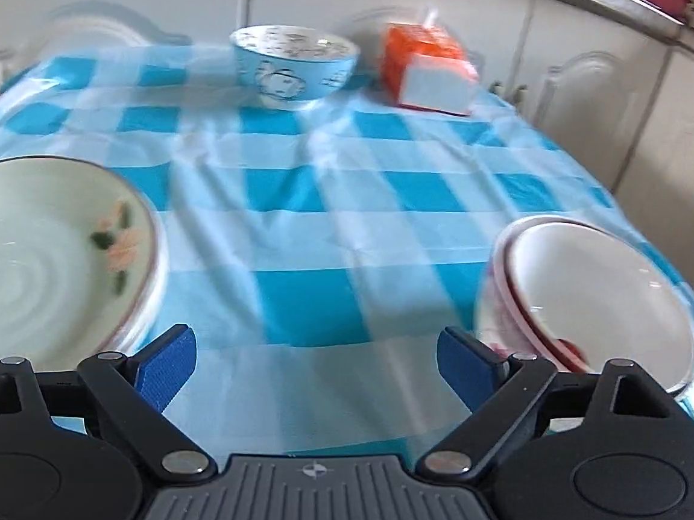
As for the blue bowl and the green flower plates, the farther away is the blue bowl.
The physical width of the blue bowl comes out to 10.7 centimetres.
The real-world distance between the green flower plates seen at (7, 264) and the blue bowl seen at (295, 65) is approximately 26.4 centimetres.
